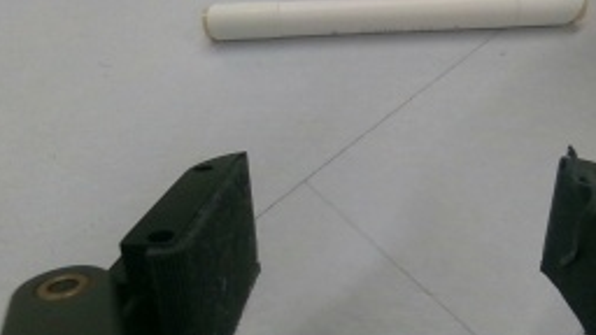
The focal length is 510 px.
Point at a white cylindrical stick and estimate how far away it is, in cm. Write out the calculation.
Pixel: (236, 22)
Edge pixels: (203, 22), (585, 7)
Size in the image = sqrt((585 - 203)^2 + (22 - 7)^2) = 382 px
Physical size ≈ 14.4 cm
Depth = focal length * physical size / size in the image = 510 * 14.4 / 382 = 19.2 cm
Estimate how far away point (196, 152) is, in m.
0.166
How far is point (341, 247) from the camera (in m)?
0.152
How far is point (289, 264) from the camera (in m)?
0.149
